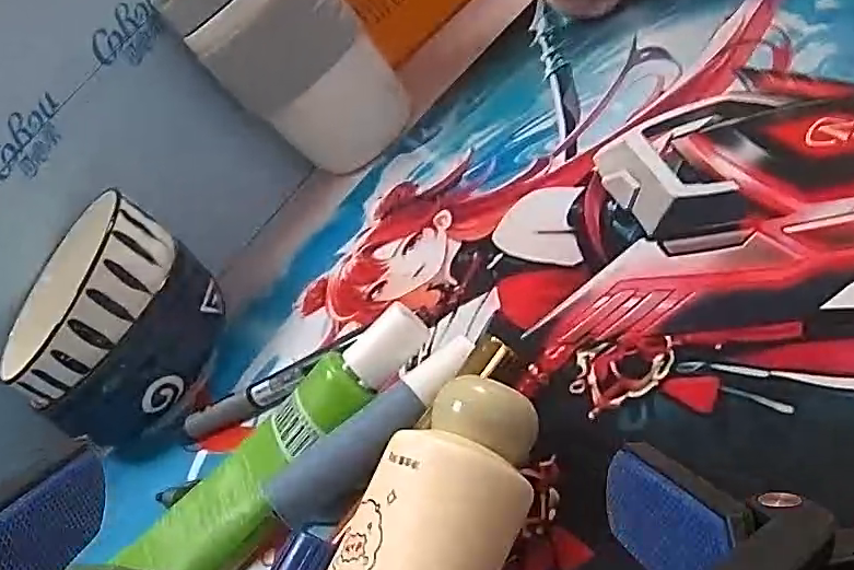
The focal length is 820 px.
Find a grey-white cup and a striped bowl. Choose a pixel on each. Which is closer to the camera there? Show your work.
Grey-white cup: at (294, 57), depth ≈ 40.9 cm
Striped bowl: at (114, 341), depth ≈ 34.4 cm
Comparison: 34.4 < 40.9
Answer: striped bowl
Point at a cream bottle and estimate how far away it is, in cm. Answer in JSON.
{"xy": [425, 560], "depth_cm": 17.2}
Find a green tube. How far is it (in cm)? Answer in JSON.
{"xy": [272, 462], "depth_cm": 25.1}
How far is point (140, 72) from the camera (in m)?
0.442
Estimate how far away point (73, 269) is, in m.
0.368
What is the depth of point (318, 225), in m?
0.429
